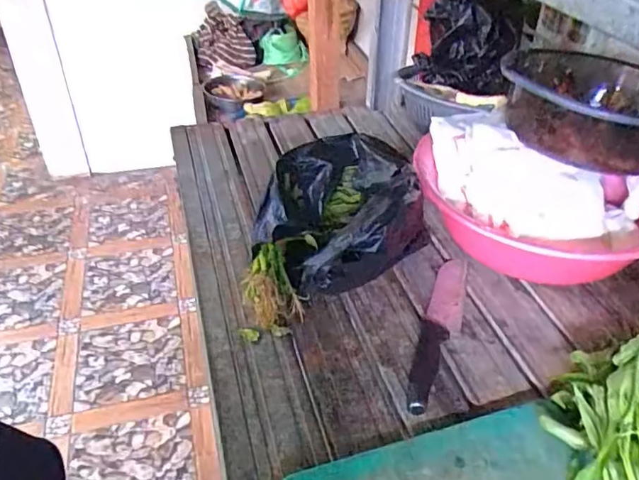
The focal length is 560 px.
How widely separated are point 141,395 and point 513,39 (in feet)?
4.55

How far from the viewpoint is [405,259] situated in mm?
752

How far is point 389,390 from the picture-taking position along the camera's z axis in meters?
0.61

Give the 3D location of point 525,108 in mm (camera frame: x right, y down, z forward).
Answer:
(294, -186, 795)

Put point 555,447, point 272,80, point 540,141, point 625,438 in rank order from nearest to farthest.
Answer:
point 625,438 < point 555,447 < point 540,141 < point 272,80

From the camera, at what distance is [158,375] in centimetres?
172.5

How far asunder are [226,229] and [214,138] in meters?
0.26

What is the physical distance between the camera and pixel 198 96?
6.571 feet

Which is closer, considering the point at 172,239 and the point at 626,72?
the point at 626,72

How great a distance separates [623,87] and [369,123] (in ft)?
1.45

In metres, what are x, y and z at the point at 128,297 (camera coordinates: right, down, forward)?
(-0.653, 0.198, 1.919)

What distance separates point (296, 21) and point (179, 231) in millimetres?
913

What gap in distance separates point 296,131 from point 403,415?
63.8 cm

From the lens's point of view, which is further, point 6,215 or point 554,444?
point 6,215

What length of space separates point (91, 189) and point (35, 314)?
2.239ft

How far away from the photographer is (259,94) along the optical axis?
1.84m

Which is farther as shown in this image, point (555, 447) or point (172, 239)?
point (172, 239)

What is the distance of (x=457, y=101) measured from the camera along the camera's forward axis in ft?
3.08

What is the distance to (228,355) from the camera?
0.63 metres

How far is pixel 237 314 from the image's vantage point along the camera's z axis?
678 millimetres

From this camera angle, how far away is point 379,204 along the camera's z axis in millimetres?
643

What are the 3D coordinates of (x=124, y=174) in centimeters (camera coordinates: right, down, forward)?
(-84.1, -28.3, 241.7)

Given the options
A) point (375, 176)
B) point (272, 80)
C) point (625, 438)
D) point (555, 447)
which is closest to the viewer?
point (625, 438)
